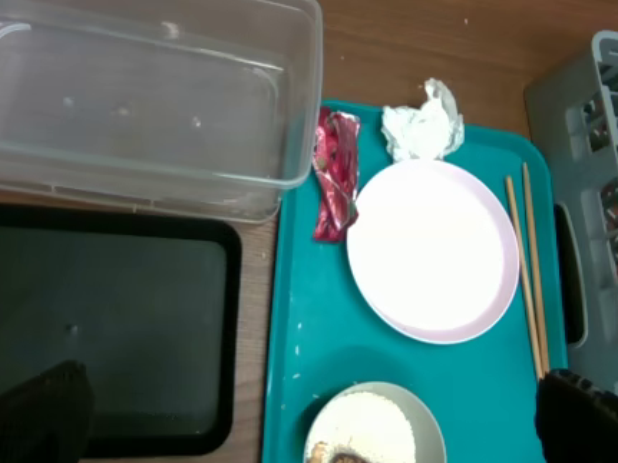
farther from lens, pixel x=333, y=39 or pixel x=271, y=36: Pixel x=333, y=39
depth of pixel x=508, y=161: 0.527 m
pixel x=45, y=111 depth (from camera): 0.427 m
